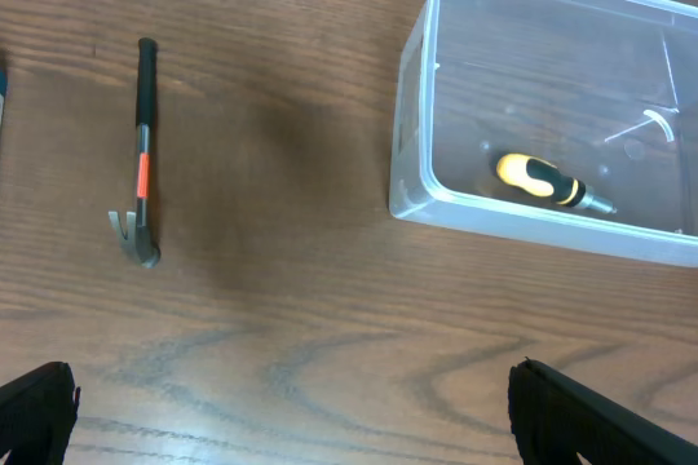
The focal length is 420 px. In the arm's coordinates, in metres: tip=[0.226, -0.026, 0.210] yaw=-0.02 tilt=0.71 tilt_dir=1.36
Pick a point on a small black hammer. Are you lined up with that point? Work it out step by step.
Small black hammer: pixel (142, 154)
Where the gripper would land if it went straight down: (254, 349)
Error right in the image: about -0.088 m
Error up in the image: about 0.138 m
Image right, in the arm's axes = (cos(yaw), sin(yaw)) = (cos(-0.02), sin(-0.02)) = (1.000, -0.020)
Image up, in the arm's axes = (-sin(yaw), cos(yaw)) = (0.020, 1.000)
Move = error right * image right + error up * image up = -0.088 * (1.000, -0.020) + 0.138 * (0.020, 1.000) = (-0.085, 0.140) m
New position = tip + move = (0.226, -0.026) + (-0.085, 0.140) = (0.141, 0.114) m
Distance to move = sqrt((-0.085)^2 + 0.140^2) = 0.164 m
Lined up (within 0.02 m)? 0.164 >= 0.02, so no
